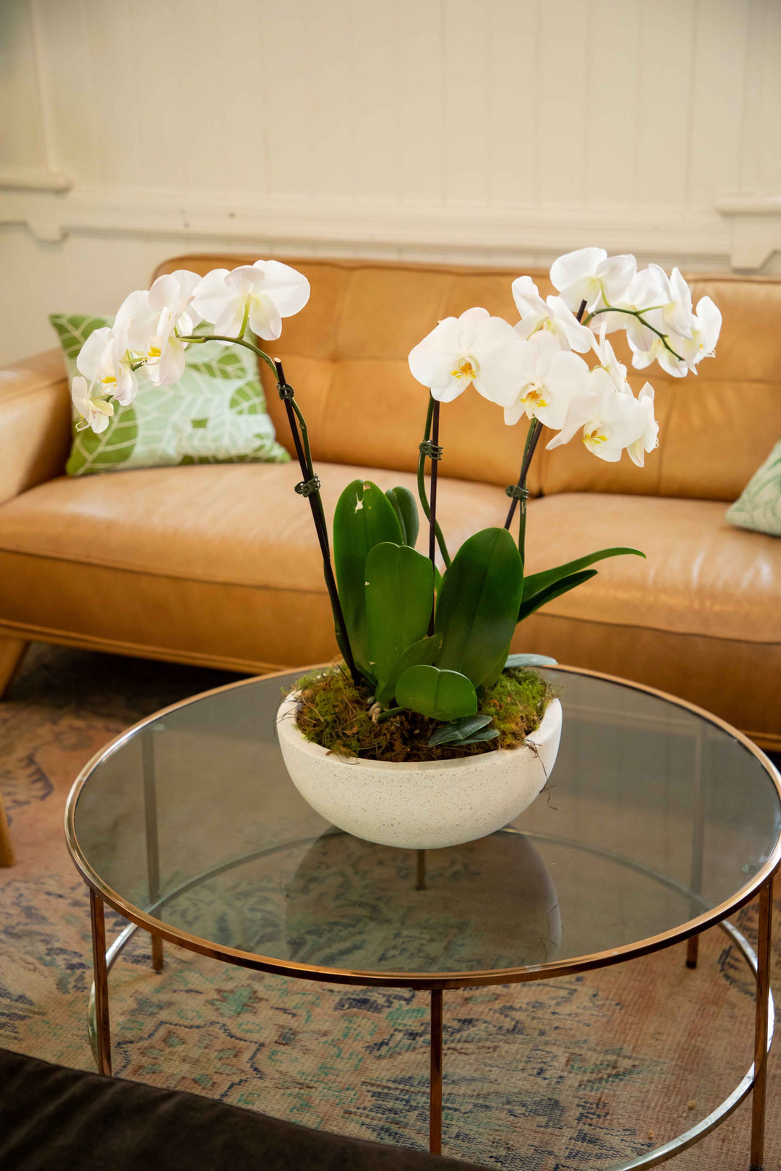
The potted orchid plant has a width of 2 feet.
